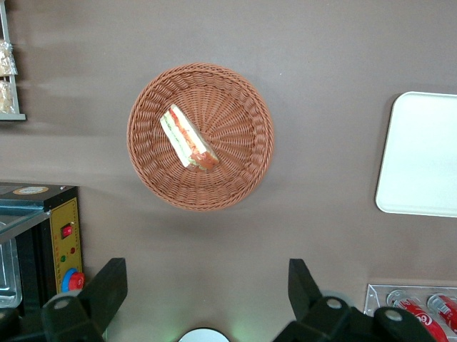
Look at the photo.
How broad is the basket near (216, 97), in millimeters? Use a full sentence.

The width across the basket near (216, 97) works out to 288 mm.

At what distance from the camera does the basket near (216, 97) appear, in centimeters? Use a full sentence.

Looking through the camera, the basket near (216, 97) is about 57.1 cm away.

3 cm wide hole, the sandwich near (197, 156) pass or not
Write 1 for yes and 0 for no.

0

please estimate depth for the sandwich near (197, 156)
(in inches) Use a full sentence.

From the viewpoint of this photo, the sandwich near (197, 156) is 19.1 in away.

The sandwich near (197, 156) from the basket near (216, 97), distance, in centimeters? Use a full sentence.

As the crow flies, the sandwich near (197, 156) to the basket near (216, 97) is 15.6 cm.

